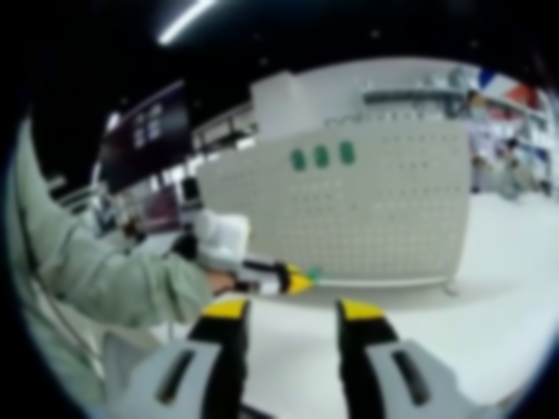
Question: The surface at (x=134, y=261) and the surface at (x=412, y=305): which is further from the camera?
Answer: the surface at (x=412, y=305)

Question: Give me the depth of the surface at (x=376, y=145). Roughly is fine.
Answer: roughly 303 mm

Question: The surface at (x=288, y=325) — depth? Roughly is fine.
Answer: roughly 345 mm

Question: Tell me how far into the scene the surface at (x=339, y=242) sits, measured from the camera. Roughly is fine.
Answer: roughly 404 mm

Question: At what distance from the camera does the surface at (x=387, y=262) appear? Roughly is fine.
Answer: roughly 371 mm

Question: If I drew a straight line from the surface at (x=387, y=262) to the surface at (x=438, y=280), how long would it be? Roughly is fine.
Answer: roughly 160 mm

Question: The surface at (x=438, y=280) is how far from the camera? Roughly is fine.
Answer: roughly 326 mm

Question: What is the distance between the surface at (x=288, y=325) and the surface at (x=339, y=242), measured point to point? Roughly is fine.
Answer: roughly 216 mm

